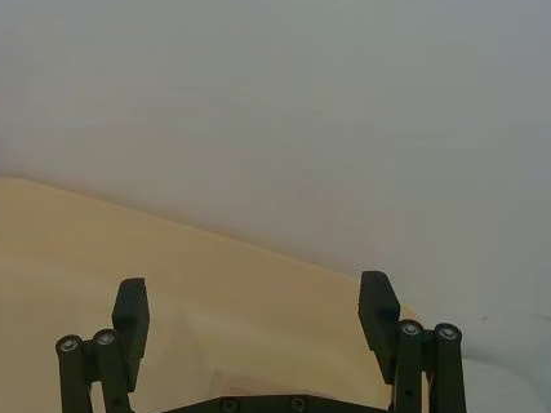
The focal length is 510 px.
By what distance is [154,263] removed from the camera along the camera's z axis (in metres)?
0.357

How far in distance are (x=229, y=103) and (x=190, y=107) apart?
25mm

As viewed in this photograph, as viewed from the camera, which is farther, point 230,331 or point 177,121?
point 230,331

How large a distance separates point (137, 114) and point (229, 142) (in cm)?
6.2

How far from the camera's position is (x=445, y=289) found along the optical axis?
390 millimetres

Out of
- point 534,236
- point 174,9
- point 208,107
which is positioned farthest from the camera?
point 534,236

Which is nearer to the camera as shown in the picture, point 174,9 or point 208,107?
point 174,9

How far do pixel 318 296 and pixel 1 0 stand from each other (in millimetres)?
274

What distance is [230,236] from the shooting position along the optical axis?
0.370 m

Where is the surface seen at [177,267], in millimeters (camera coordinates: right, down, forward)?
(-70, 43, 357)

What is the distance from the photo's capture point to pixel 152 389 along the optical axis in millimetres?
326

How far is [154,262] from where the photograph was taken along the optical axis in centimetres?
35.7

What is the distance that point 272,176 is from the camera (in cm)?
33.7

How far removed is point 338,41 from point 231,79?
2.57 inches

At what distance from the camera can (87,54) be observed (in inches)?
11.57

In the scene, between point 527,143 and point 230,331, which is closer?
point 527,143

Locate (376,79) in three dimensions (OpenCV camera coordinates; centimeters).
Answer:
(5.7, -7.3, 29.4)

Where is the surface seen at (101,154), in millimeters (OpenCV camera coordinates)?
(-120, -36, 339)

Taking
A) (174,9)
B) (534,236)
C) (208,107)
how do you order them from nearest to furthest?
(174,9) < (208,107) < (534,236)

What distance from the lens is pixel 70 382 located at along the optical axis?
5.19 inches

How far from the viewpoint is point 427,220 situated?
35.2 centimetres

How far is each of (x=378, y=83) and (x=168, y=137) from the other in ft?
0.443

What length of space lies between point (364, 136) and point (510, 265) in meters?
0.150
